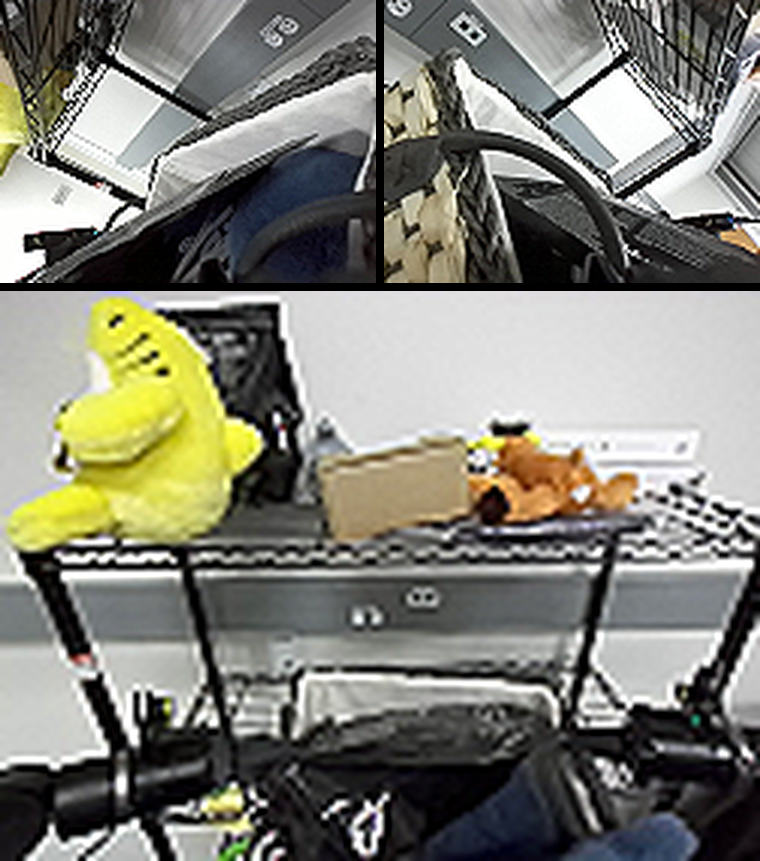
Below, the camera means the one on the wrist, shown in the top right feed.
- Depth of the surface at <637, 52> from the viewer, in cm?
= 62.8
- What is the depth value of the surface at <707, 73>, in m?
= 0.391
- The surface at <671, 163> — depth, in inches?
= 25.3
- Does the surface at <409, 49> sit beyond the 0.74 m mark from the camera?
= No
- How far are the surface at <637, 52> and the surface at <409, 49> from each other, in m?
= 0.483
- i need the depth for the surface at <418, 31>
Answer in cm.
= 45.9
